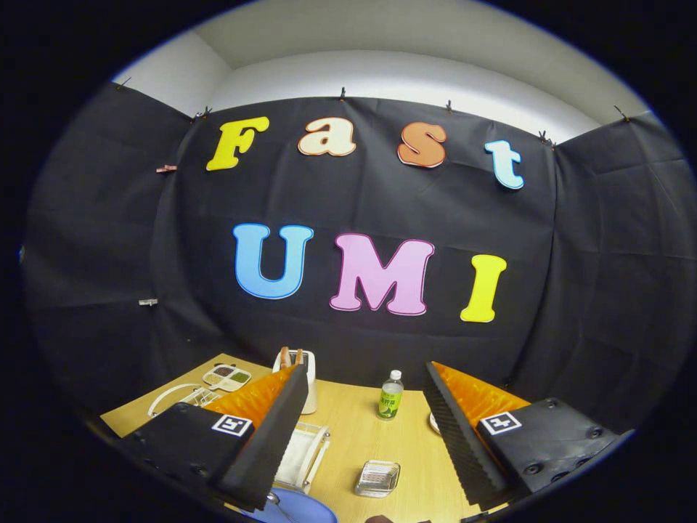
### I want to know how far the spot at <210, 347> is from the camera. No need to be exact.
Around 91cm.

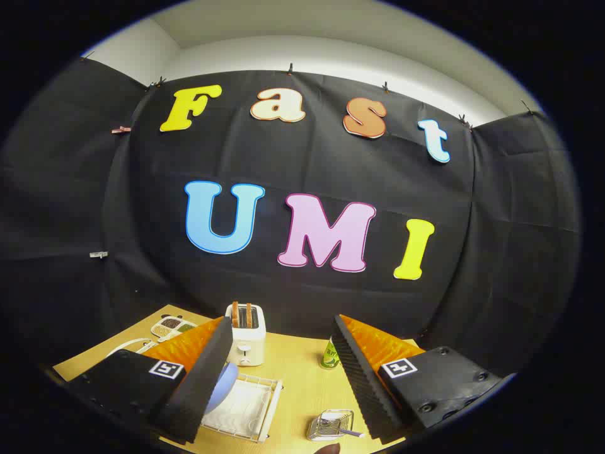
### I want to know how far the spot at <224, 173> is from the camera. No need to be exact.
Around 73cm.

